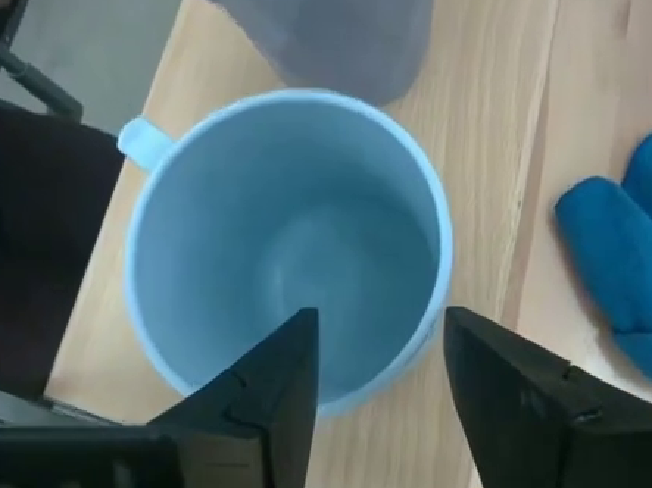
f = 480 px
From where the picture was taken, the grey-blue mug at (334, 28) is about 15.7 centimeters away.
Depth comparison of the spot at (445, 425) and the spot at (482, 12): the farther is the spot at (482, 12).
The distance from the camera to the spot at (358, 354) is 19.0 centimeters.
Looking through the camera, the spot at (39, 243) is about 69.0 centimeters away.
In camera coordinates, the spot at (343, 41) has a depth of 16.6 centimeters.
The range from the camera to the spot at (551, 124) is 34.9 centimeters.
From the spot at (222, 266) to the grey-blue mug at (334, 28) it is 8.9 centimeters.
